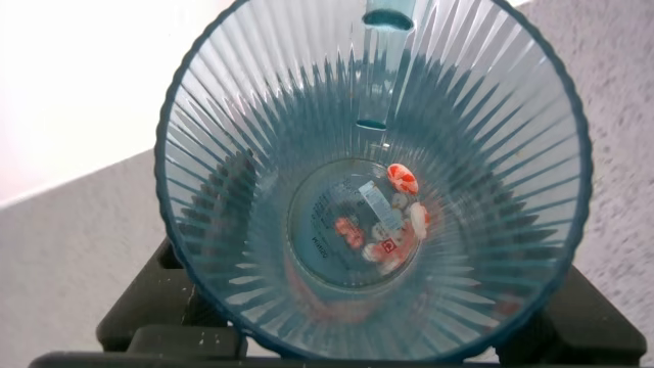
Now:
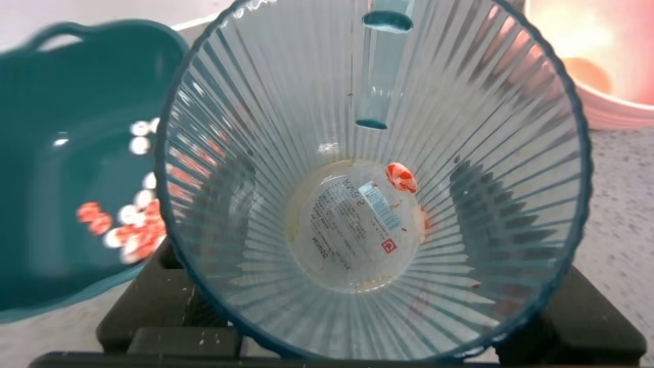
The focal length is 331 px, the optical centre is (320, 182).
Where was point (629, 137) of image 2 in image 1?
out of view
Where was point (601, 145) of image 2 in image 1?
out of view
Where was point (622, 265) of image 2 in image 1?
out of view
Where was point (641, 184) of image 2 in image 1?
out of view
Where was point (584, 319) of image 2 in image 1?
on the gripper
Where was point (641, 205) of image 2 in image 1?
out of view
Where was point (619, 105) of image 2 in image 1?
out of view
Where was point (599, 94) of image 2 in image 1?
out of view
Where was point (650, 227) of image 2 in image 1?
out of view
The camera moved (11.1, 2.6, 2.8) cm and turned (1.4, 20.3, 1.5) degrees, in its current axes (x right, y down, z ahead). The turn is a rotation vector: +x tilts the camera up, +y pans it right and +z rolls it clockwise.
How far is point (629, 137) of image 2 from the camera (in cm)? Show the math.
Same point in image 1: out of view, so can't triangulate
Depth ≈ 27.0 cm
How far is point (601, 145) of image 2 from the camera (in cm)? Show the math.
Same point in image 1: out of view, so can't triangulate
Depth ≈ 27.0 cm
